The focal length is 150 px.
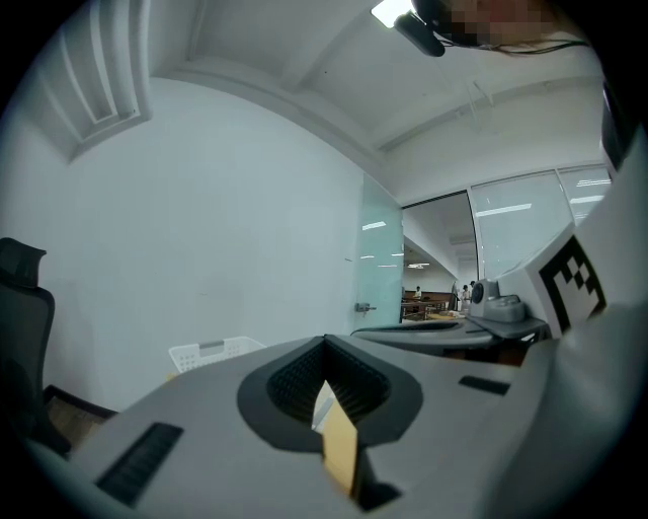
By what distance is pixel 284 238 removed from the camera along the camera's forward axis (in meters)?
1.00

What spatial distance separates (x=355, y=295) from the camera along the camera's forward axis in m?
1.42

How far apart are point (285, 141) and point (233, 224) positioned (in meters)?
0.79

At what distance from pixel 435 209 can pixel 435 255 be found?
4.141 feet

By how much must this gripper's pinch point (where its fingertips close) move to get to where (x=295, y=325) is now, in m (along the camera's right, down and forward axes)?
(-0.208, 0.408, 0.909)

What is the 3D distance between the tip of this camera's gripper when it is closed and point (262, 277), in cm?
88.1

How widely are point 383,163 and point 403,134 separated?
59.7cm

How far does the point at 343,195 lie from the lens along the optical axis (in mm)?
1371

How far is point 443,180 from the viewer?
5.073 feet

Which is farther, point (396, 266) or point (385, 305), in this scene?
point (396, 266)

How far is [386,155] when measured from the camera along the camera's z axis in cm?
225.0

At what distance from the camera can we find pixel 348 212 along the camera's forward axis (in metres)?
1.40

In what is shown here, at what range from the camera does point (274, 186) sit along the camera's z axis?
961 millimetres

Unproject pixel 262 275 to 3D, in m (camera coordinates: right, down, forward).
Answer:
(-0.374, 0.091, 0.903)

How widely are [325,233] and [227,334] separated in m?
0.98

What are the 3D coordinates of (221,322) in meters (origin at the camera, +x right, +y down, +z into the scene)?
(-0.575, 0.351, 0.732)

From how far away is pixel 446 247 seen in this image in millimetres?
3716

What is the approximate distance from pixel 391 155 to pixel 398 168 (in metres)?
0.35

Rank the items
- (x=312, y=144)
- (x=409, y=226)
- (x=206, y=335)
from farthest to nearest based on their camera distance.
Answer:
1. (x=409, y=226)
2. (x=312, y=144)
3. (x=206, y=335)

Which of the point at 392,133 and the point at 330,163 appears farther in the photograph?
the point at 392,133

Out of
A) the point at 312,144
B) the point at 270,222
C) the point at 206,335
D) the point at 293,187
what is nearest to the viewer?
the point at 206,335

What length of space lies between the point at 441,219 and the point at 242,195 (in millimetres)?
4078

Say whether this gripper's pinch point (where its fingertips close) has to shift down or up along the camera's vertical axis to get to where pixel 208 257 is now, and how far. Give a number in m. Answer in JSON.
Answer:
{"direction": "up", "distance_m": 0.067}

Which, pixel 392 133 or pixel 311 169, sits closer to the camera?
pixel 311 169

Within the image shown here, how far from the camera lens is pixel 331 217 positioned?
126.5 centimetres

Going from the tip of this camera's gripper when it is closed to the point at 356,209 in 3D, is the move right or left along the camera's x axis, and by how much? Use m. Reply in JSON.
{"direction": "right", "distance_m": 0.328}

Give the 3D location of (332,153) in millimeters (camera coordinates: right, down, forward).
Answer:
(88, -1044, 1313)
